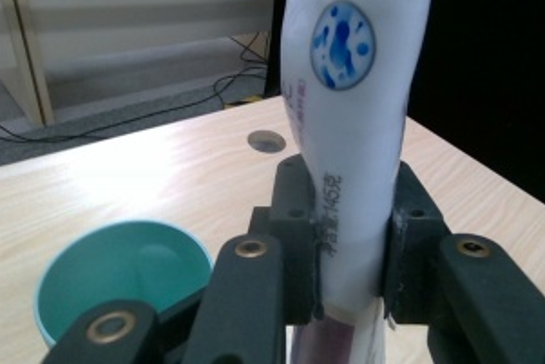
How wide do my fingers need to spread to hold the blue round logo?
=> 11 mm
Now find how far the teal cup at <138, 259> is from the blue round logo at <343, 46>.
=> 235 mm
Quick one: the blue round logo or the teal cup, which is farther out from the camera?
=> the teal cup
